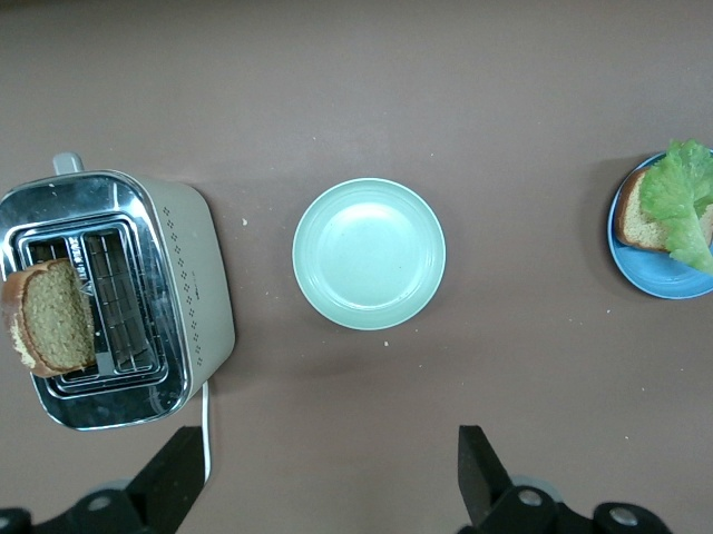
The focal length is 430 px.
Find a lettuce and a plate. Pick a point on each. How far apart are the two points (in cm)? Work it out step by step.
Lettuce: pixel (676, 186), depth: about 52.2 cm
Plate: pixel (370, 244), depth: about 57.8 cm
Offset in the image plane: about 37.9 cm
Depth offset = 57.8 - 52.2 = 5.6 cm
Straight-line distance = sqrt(offset in the image plane^2 + depth offset^2) = sqrt(37.9^2 + 5.6^2) = 38.3 cm
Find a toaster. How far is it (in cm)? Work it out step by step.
Pixel: (137, 238)
Edges: (88, 172), (150, 419)
Size in the image = sqrt((150 - 88)^2 + (419 - 172)^2) = 255 px
True size: about 24.4 cm
Distance = focal length * true size / size in the image = 430 * 24.4 / 255 = 41.1 cm
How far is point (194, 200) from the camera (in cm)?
52.0
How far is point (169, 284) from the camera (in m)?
0.410
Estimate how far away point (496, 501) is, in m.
0.111
